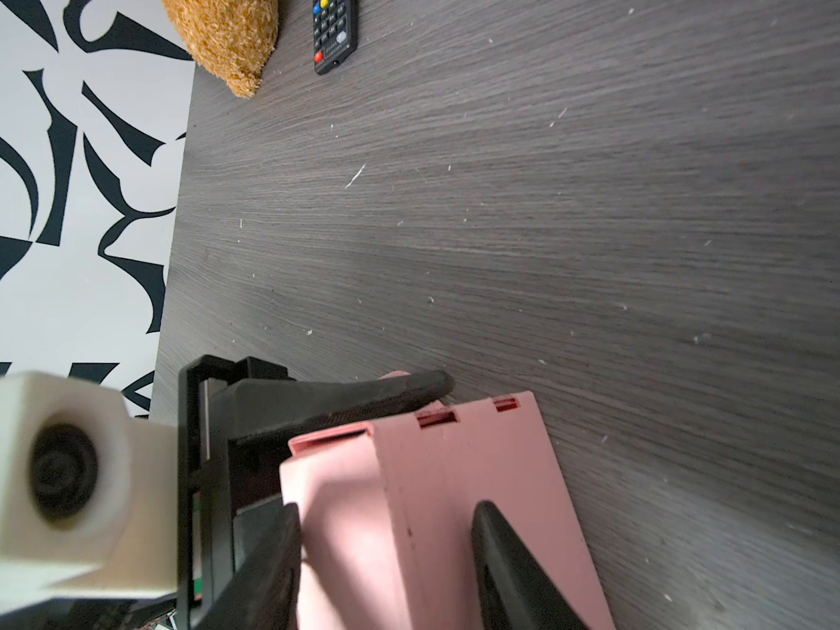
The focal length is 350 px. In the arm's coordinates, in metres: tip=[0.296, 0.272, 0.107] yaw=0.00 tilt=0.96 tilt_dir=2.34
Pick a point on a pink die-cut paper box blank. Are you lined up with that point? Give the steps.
Pink die-cut paper box blank: pixel (386, 484)
Where the gripper would land if it went straight down: (530, 461)
Error right in the picture ≈ 0.011 m (as if seen from straight overhead; perspective puts the point's pixel left of the landing spot)
Error up in the picture ≈ 0.013 m (as if seen from straight overhead; perspective puts the point's pixel below the landing spot)
Picture right, in the arm's axes = (cos(yaw), sin(yaw)) = (cos(0.00), sin(0.00)) = (1.000, 0.000)
Picture up, in the arm's axes = (-sin(yaw), cos(yaw)) = (0.000, 1.000)
Move = error right × picture right + error up × picture up = 0.011 × (1.000, 0.000) + 0.013 × (0.000, 1.000) = (0.011, 0.013) m
Target = tip + move = (0.296, 0.272) + (0.011, 0.013) = (0.307, 0.285) m
Distance to move = √(0.011² + 0.013²) = 0.017 m
Lined up (within 0.02 m)? 0.017 < 0.02, so yes
